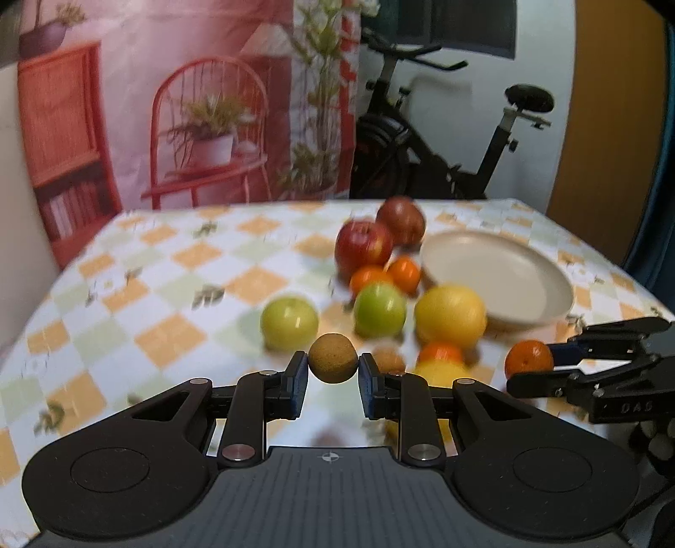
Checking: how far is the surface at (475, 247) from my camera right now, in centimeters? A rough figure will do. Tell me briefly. Estimated at 40 centimeters.
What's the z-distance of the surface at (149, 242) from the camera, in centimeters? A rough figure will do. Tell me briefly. Somewhere near 41 centimeters.
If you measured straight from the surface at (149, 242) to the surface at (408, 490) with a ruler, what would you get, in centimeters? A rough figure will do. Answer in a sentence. I get 47 centimeters.
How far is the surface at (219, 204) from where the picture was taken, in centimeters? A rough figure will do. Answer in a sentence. The depth is 92 centimeters.
